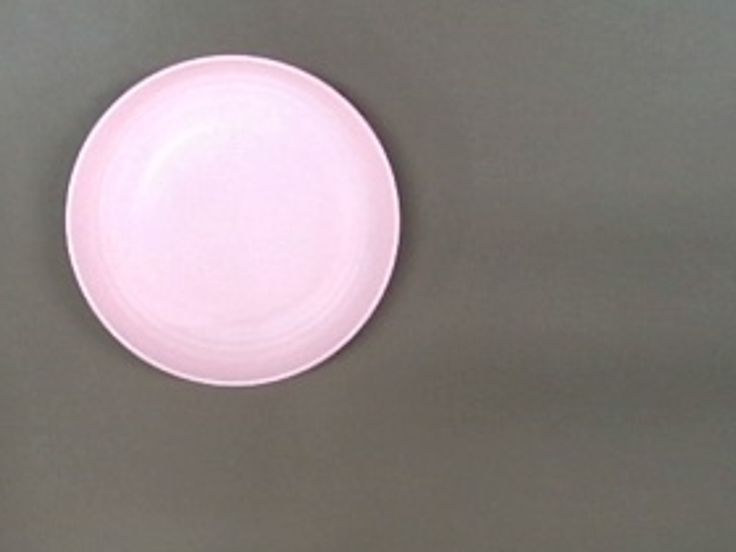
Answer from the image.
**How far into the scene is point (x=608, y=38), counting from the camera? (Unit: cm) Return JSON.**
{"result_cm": 62.0}

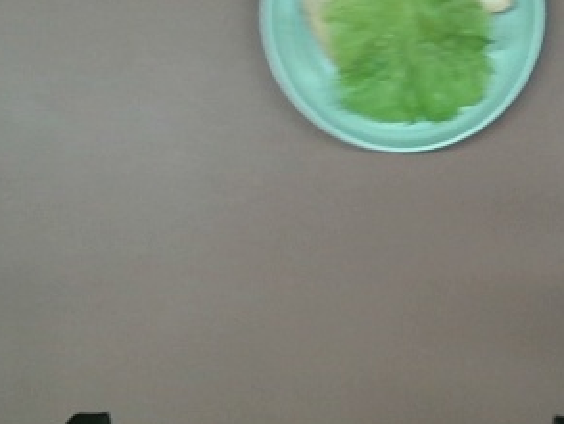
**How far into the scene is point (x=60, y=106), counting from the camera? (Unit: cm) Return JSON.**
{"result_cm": 58.3}

